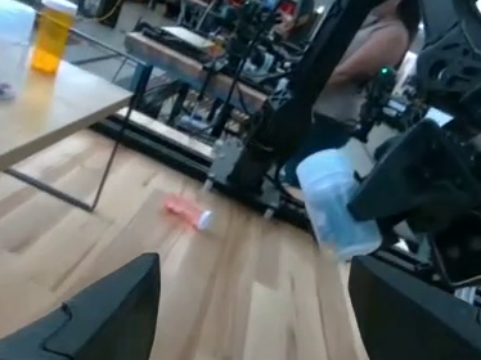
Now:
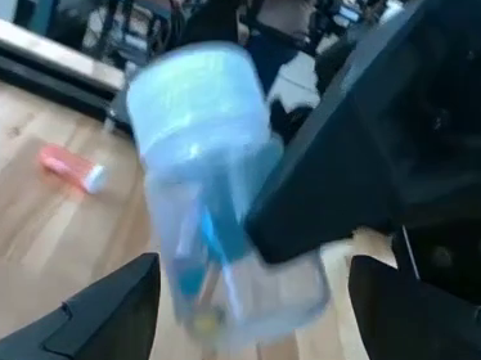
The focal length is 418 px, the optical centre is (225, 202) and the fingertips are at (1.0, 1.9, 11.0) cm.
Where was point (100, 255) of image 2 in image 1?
[212, 271]
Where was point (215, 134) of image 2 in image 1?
[336, 178]
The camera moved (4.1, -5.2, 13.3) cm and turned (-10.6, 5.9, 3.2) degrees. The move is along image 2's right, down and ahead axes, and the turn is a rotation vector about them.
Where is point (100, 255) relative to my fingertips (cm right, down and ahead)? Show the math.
Match in image 1: (212, 271)
Lens distortion: small
Without the rotation = (212, 271) rotated by (10.6, -5.9, -3.2) degrees = (171, 195)
Parallax in x = 171 − 100 = 71 px
Pixels from centre = 171 − 225 = -54 px
Depth = (focal length × move right − pixels from centre × move ahead) / parallax = (418 × 4.1 − (-54) × 13.3) / 71 = (1713.8 − (-718.2)) / 71 = 2432 / 71 = 34.3 cm
Right of the camera = (x − centre x) × depth / focal length = (100 − 225) × 34.3 / 418 = -10.3 cm
Down from the camera = (y − centre y) × depth / focal length = (255 − 202) × 34.3 / 418 = 4.3 cm
Offset = (right, down, depth) − fingertips = (-10.3, 4.3, 34.3) − (1.0, 1.9, 11.0) = (-11.3, 2.4, 23.3) cm
Between the fingers? no
